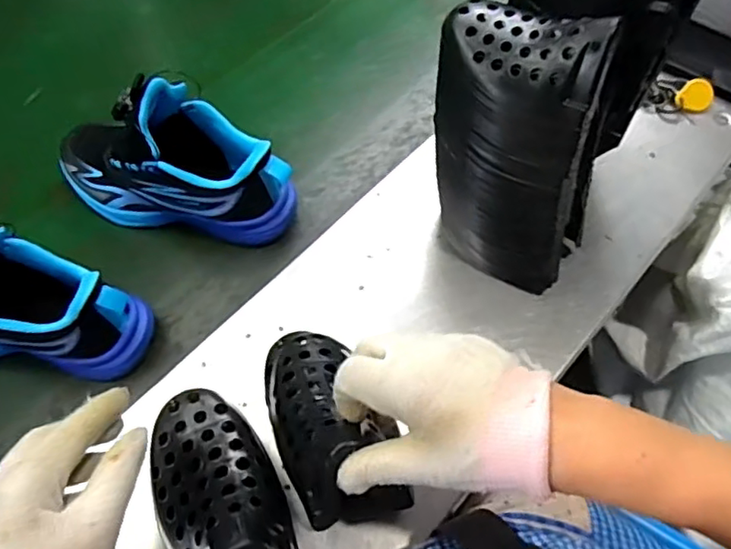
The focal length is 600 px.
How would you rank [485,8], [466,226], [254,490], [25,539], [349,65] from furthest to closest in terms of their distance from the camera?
[349,65], [466,226], [485,8], [254,490], [25,539]

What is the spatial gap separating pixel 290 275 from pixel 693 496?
0.358 m

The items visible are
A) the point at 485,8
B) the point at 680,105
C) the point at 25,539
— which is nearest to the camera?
the point at 25,539

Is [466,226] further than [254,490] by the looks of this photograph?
Yes

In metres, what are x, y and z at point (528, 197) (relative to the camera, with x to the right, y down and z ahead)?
(0.120, -0.057, 0.443)

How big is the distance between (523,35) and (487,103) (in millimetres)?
49

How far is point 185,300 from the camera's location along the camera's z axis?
0.555 meters

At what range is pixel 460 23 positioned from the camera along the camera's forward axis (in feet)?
1.363

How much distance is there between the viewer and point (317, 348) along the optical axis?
1.401 feet

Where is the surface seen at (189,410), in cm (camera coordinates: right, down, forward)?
(-12.3, 9.5, 42.1)

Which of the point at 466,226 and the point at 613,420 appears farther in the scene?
the point at 466,226

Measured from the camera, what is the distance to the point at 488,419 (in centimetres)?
28.5

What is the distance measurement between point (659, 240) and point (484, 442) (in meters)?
0.348

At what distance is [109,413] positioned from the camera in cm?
33.9

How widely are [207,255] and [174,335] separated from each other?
8.6 centimetres

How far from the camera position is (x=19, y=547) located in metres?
0.269

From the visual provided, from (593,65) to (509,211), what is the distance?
127 mm

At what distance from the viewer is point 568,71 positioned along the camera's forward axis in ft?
1.254

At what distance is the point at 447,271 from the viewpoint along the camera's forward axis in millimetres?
530

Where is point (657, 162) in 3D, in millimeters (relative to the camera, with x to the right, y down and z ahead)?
(287, -110, 589)

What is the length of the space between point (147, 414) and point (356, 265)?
0.695ft

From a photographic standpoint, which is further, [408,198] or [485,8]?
[408,198]

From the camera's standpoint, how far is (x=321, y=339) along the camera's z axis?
43.7 centimetres
